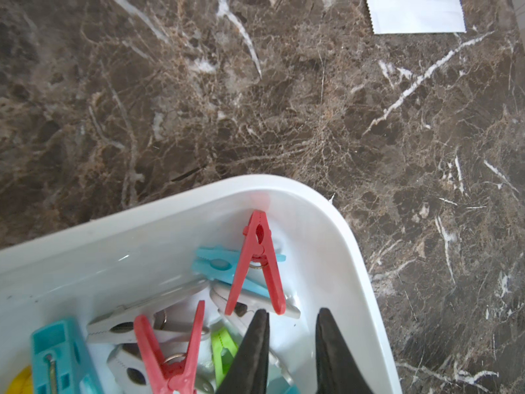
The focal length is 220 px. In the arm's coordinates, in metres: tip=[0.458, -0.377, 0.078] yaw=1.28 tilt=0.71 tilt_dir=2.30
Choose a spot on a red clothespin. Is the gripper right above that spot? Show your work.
Red clothespin: pixel (259, 252)
Spot straight below the gripper: (269, 299)
Error right in the picture ≈ -0.006 m
Error up in the picture ≈ 0.025 m
Picture right, in the arm's axes = (cos(yaw), sin(yaw)) = (cos(1.28), sin(1.28)) = (0.287, 0.958)
Picture up, in the arm's axes = (-sin(yaw), cos(yaw)) = (-0.958, 0.287)
Move = error right × picture right + error up × picture up = -0.006 × (0.287, 0.958) + 0.025 × (-0.958, 0.287) = (-0.026, 0.001) m
New position = tip + move = (0.458, -0.377) + (-0.026, 0.001) = (0.432, -0.376) m
Distance to move = √((-0.026)² + 0.001²) = 0.026 m
Lined up (within 0.02 m)? 0.026 ≥ 0.02, so no
